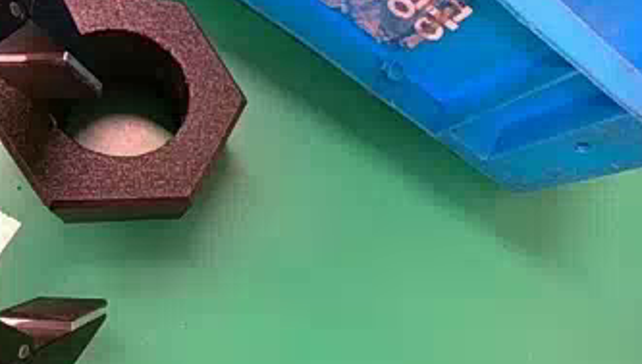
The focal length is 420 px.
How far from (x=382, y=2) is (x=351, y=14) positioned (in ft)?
0.064

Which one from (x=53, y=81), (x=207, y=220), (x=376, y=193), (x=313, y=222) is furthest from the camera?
(x=376, y=193)

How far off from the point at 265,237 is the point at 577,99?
0.167 metres

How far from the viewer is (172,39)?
172 millimetres

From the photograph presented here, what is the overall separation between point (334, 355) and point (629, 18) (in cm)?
26.8

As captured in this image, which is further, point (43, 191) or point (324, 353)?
point (324, 353)

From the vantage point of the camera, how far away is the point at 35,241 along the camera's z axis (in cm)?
17.1

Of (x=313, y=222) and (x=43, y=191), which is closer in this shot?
(x=43, y=191)

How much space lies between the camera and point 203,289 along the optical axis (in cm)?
19.7

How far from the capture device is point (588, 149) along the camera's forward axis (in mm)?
224

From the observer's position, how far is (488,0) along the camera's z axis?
18.8 centimetres

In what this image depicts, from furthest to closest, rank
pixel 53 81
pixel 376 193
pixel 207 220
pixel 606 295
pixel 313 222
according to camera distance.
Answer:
pixel 606 295
pixel 376 193
pixel 313 222
pixel 207 220
pixel 53 81

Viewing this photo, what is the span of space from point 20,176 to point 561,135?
257 millimetres

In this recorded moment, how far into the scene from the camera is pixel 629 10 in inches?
10.76

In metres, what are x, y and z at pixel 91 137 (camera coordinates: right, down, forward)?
(-0.109, -0.021, 0.190)

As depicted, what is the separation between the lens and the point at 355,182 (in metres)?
0.245

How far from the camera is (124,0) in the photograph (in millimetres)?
166

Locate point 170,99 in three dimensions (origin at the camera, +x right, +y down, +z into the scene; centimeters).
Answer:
(-7.5, -4.1, 20.3)

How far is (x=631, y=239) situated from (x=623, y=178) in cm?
4.9

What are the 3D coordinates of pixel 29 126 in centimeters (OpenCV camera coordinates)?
(-10.4, -2.0, 14.1)

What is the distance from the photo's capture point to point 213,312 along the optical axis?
0.197 metres

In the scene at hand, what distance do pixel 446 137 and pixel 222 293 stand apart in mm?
159
